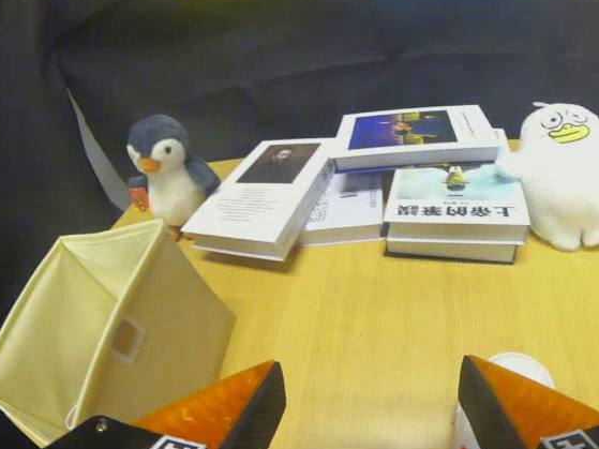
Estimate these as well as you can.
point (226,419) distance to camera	98 millimeters.
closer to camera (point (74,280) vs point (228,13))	Point (74,280).
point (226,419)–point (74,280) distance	405 millimeters.
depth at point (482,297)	340 millimeters.
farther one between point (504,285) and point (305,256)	Point (305,256).
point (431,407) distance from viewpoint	266 millimeters.
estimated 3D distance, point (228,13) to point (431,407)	865 millimeters.
